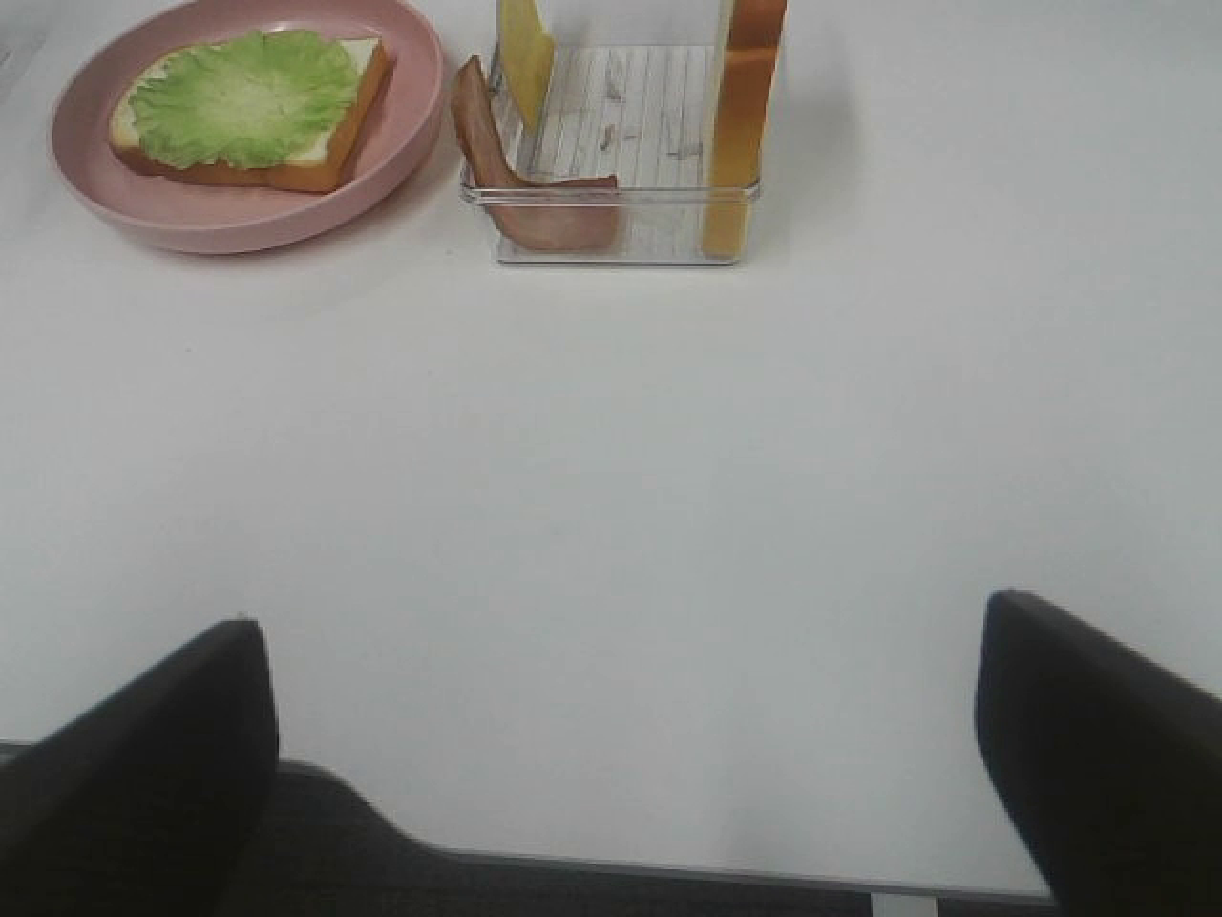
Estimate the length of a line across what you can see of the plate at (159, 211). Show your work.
Physical span ≈ 19.4 cm
Edge pixels: (52, 127), (438, 127)
Apparent span = 438 - 52 = 386 px
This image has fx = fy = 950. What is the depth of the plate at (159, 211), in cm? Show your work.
Distance = focal length * physical span / apparent span = 950 * 19.4 / 386 = 47.7 cm
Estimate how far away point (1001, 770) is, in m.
0.116
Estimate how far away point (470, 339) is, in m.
0.428
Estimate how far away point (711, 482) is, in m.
0.377
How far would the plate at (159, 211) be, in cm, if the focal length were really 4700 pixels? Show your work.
Distance = focal length * physical span / apparent span = 4700 * 19.4 / 386 = 236.2 cm
